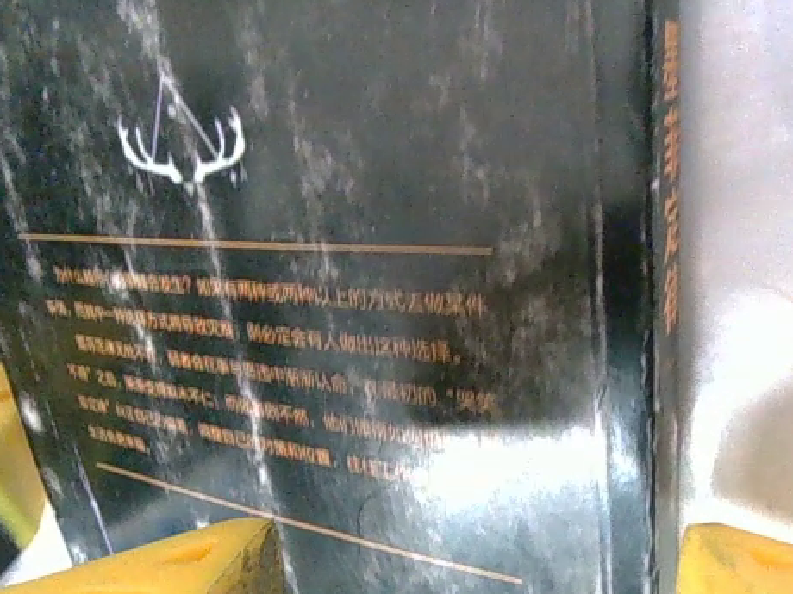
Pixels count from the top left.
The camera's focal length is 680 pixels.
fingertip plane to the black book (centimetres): 2
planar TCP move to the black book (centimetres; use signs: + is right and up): (-2, 5)
